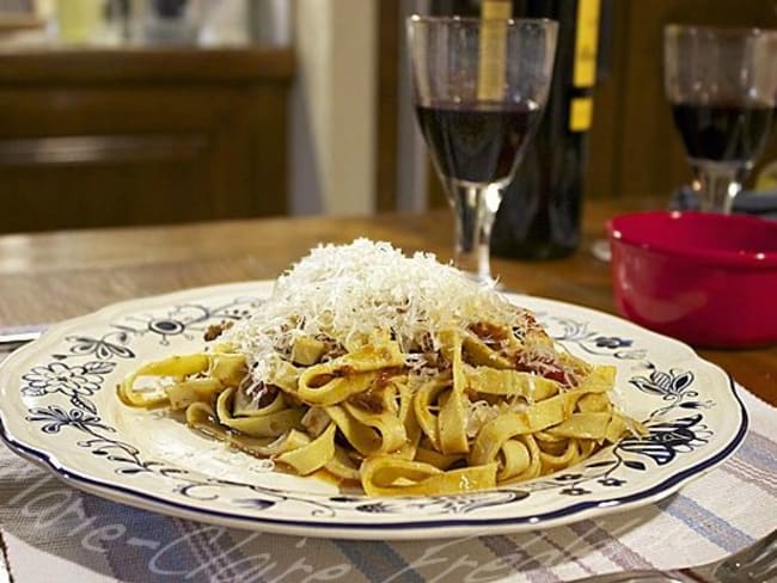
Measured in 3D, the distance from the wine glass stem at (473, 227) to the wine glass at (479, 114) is 6cm.
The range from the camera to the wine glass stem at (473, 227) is 96cm.
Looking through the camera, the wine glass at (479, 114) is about 93cm away.
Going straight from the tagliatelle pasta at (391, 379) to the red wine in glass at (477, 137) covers 23cm.
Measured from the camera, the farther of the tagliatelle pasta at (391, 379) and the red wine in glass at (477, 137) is the red wine in glass.
